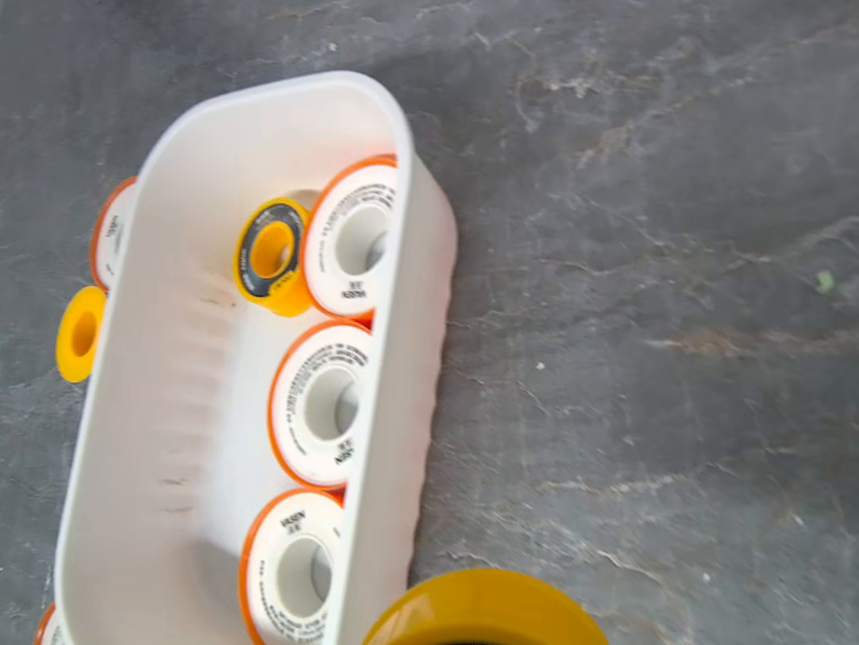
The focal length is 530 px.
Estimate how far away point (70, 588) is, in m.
0.236
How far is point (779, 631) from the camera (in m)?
0.178
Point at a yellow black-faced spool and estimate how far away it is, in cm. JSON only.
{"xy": [267, 261], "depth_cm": 28.2}
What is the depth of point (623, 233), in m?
0.220
